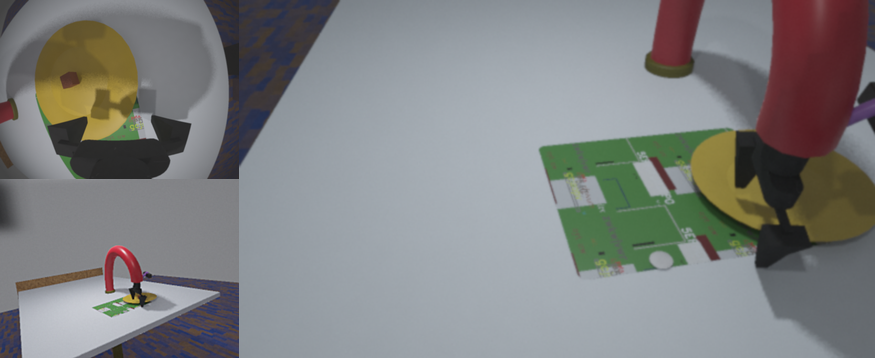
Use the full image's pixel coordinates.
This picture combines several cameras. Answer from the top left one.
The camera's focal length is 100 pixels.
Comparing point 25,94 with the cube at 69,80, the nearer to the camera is the cube at 69,80.
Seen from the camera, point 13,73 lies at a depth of 234mm.
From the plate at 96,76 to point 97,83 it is 13mm.
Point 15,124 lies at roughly 272mm from the camera.
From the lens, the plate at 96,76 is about 170mm away.
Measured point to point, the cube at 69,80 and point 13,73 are 328mm apart.
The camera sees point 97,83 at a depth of 171mm.
